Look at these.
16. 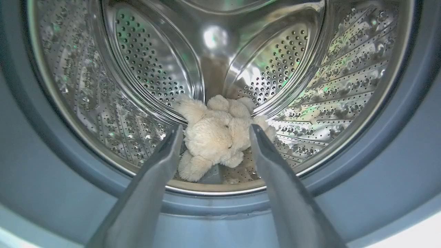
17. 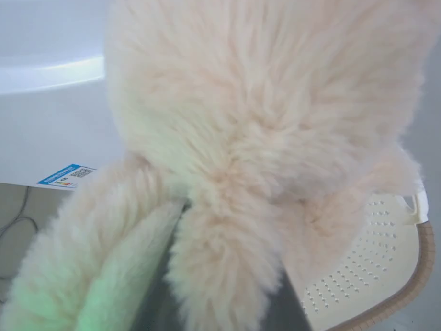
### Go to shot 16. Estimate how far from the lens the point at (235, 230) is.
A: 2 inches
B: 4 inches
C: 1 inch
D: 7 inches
D

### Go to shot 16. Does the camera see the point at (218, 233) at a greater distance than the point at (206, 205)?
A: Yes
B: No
B

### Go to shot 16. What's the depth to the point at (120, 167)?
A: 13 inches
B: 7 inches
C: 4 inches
B

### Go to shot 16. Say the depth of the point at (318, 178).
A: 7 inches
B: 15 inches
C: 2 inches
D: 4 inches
A

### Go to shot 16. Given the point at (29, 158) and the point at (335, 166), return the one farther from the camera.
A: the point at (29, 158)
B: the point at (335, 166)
B

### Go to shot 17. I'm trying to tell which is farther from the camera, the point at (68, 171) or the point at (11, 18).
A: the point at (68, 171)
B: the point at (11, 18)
A

